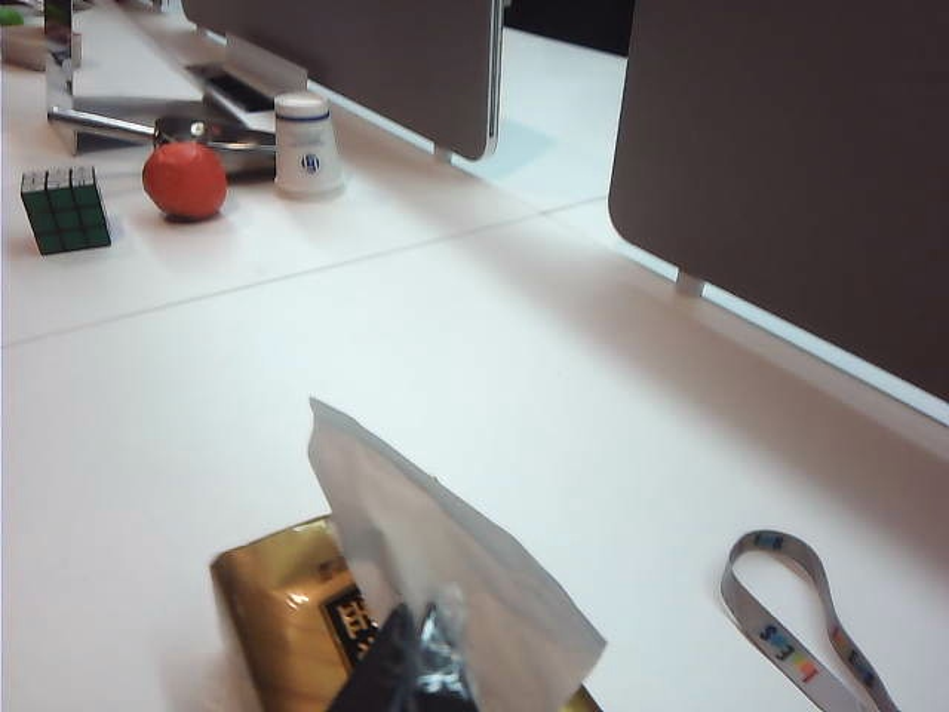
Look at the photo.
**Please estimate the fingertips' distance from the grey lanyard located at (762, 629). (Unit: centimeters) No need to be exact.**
27 cm

